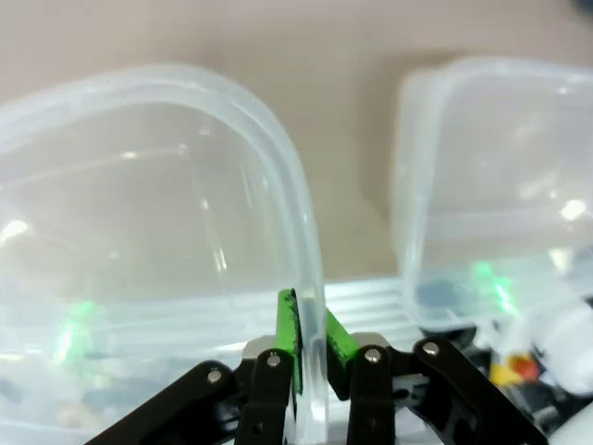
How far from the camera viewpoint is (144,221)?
31.3cm

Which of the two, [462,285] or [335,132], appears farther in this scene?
[462,285]

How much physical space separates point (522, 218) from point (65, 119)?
1.501 ft

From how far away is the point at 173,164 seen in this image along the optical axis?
293mm

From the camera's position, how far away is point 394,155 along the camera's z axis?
1.059 ft

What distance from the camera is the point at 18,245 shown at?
31.3 cm

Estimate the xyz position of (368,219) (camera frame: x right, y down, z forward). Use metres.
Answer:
(0.066, -0.003, 0.351)

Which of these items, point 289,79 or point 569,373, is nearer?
point 289,79

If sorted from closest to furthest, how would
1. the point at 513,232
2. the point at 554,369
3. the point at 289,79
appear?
the point at 289,79
the point at 513,232
the point at 554,369

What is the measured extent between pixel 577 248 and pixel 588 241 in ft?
0.069

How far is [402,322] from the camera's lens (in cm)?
42.0

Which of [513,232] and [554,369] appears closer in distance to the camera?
[513,232]

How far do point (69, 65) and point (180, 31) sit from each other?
0.096 meters

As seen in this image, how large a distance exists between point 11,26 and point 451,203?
17.04 inches

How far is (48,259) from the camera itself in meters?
0.322

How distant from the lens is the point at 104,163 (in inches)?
11.24

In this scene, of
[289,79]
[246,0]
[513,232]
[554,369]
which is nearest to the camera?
[246,0]

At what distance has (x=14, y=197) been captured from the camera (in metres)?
0.288

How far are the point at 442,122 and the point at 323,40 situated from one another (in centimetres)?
12.5

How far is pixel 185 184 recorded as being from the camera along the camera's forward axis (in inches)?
11.85

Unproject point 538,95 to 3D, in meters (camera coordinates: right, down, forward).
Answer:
(0.234, -0.123, 0.306)

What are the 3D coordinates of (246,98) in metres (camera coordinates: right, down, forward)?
(-0.038, -0.095, 0.282)

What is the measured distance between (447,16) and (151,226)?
30.6 centimetres
